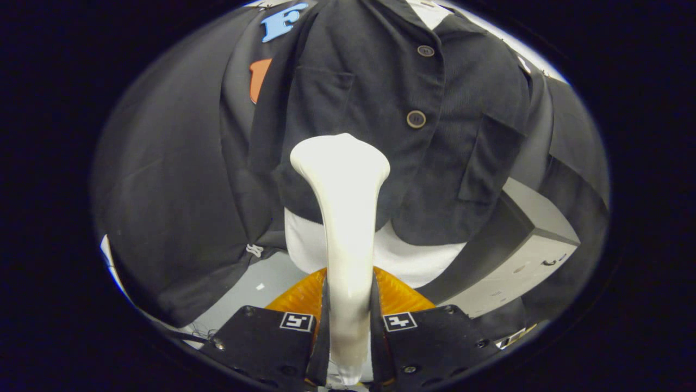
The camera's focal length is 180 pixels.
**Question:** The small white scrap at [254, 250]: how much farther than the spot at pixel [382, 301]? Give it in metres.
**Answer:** 0.537 metres

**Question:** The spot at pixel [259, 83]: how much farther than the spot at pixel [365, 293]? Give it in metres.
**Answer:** 0.356 metres

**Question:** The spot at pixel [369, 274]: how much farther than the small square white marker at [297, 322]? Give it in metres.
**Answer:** 0.053 metres

